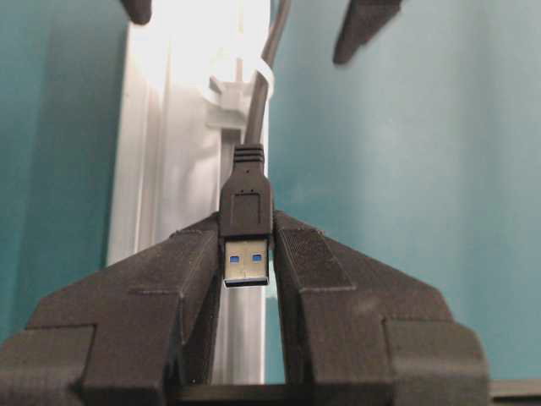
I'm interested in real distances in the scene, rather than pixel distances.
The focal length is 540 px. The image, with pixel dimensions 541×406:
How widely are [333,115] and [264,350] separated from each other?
11.2 centimetres

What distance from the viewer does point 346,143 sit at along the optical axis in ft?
0.806

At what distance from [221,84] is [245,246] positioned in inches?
3.35

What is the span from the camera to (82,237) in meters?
0.229

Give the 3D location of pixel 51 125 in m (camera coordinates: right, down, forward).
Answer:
(-0.094, -0.034, 0.242)

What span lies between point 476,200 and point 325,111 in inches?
3.11

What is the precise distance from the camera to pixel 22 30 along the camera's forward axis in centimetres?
25.5

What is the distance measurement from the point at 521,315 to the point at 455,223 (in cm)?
4.7

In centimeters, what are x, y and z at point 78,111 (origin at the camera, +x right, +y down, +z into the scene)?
(-8.2, -4.0, 24.5)

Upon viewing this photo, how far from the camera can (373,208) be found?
238 millimetres

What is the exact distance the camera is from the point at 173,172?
0.220 m

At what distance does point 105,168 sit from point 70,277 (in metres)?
0.049

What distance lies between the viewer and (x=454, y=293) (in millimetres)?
229

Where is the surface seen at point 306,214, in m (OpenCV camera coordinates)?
(0.021, 0.006, 0.236)

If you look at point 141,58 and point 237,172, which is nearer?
point 237,172

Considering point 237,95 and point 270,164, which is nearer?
point 237,95

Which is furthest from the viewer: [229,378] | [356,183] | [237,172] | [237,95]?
[356,183]

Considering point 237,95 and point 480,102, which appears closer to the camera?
point 237,95

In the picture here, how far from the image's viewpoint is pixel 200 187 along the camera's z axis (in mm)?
218

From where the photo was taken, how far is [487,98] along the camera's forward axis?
0.837 feet

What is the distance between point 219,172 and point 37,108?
9.4cm

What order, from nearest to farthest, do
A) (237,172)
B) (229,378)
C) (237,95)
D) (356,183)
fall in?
1. (237,172)
2. (229,378)
3. (237,95)
4. (356,183)

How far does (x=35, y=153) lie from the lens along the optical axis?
23.8 cm
